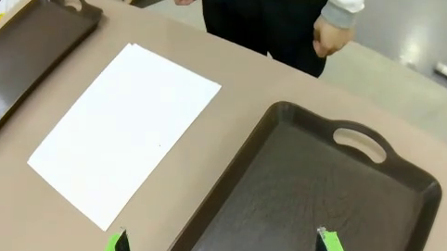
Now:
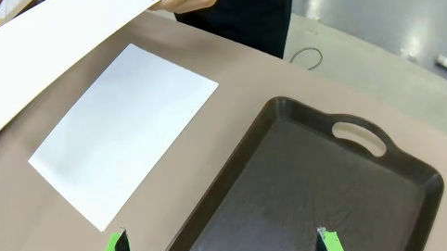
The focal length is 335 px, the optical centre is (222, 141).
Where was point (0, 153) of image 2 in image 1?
[0, 150]
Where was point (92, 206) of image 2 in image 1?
[92, 205]
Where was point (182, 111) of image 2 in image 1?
[184, 113]
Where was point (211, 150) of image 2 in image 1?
[213, 153]
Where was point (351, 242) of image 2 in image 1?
[349, 246]
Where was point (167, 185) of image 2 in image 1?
[168, 186]
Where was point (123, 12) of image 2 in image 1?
moved
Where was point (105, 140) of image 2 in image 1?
[107, 139]
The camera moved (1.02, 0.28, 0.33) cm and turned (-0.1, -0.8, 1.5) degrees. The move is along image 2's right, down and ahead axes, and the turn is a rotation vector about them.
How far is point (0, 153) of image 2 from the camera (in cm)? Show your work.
Same point in image 1: (0, 150)
Lens distortion: too large to triangulate
Estimated depth ~ 54.3 cm
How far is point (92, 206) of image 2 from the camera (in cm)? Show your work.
Same point in image 1: (92, 205)
Lens distortion: too large to triangulate
Estimated depth ~ 47.0 cm
